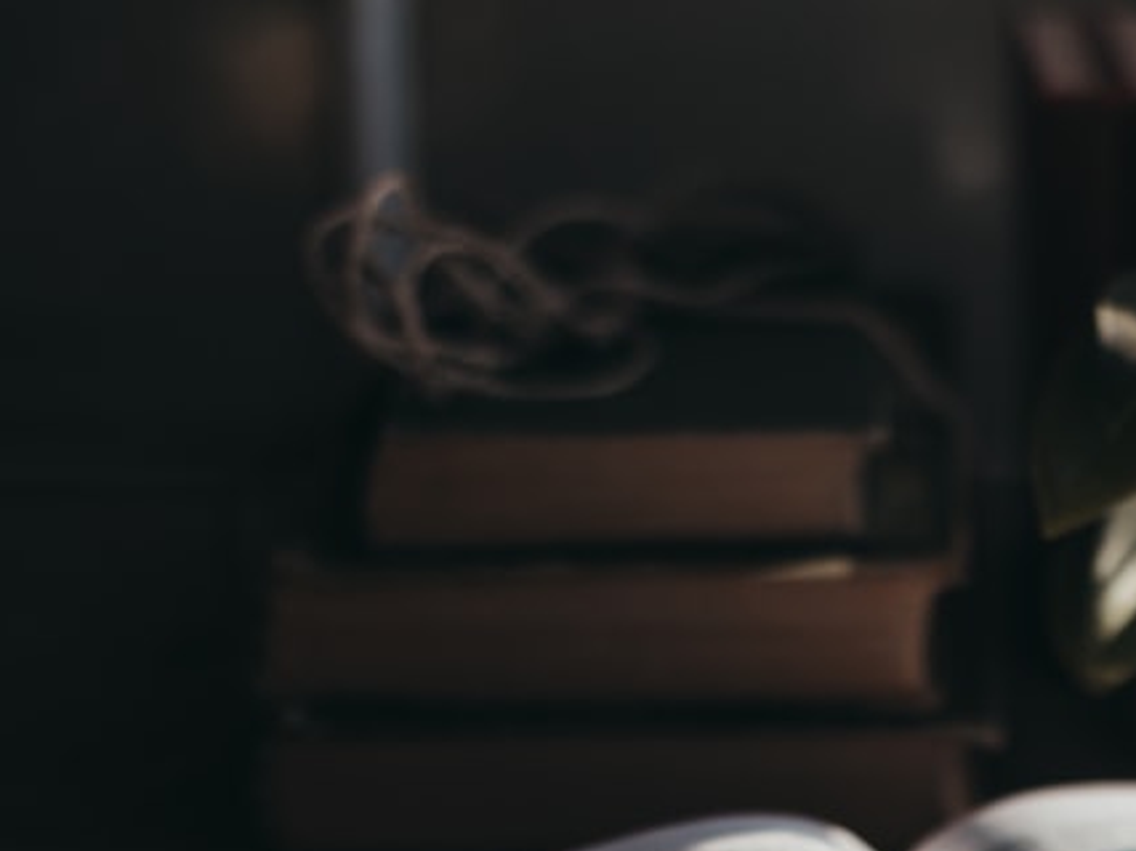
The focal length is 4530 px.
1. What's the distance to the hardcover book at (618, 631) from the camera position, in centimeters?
107.2 cm.
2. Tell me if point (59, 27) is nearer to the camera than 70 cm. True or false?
False.
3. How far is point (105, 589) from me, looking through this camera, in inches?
49.2 in.
